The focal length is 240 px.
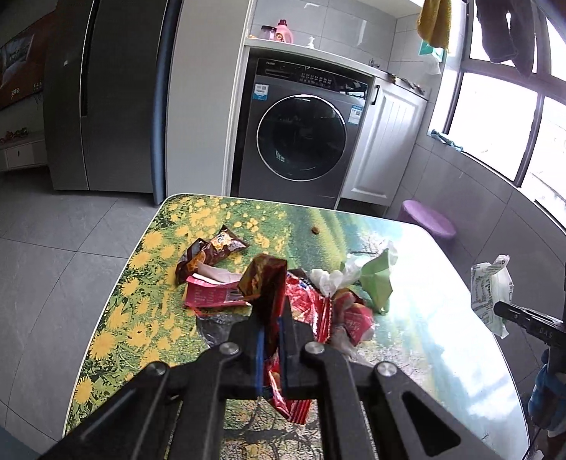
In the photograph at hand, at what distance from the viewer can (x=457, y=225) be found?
0.935m

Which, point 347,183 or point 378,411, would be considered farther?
point 347,183

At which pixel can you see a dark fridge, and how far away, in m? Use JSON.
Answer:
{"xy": [99, 89], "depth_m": 0.790}

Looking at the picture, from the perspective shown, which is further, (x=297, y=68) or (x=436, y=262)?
(x=297, y=68)

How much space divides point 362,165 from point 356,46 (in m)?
1.051

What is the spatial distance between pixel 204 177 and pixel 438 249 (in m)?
1.084

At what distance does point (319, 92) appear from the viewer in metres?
1.029

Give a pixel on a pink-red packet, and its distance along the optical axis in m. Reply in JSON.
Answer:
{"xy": [210, 295], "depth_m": 0.233}

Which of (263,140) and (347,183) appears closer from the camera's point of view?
(263,140)

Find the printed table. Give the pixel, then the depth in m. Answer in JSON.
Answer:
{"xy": [145, 289], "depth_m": 0.235}

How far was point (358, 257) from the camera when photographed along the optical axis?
365 mm

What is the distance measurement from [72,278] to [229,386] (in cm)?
104.5

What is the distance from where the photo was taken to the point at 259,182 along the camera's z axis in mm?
1284

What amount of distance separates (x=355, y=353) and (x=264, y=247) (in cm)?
19.4

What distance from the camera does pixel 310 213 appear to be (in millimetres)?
449

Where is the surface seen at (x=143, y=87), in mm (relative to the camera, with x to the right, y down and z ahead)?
(-661, -707, 842)

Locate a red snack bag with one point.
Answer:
(271, 289)

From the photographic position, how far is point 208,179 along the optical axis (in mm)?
1170

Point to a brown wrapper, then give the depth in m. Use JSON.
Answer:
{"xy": [210, 251], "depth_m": 0.275}

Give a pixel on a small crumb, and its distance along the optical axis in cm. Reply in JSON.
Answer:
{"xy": [315, 230], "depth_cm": 40.3}

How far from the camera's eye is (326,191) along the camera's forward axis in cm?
136.2

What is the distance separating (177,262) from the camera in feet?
0.930

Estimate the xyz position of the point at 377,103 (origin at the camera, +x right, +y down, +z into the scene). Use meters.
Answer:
(0.537, -0.714, 1.108)
